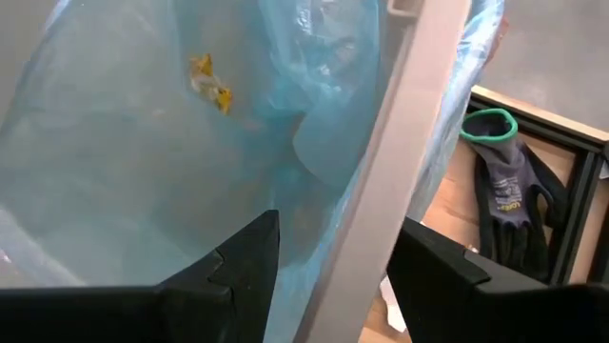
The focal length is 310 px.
How far to the side of the end effector does the dark glove lie in cm?
26.2 centimetres right

How far does the hand need to go straight ahead to be even with the dark glove in cm?
27.2 centimetres

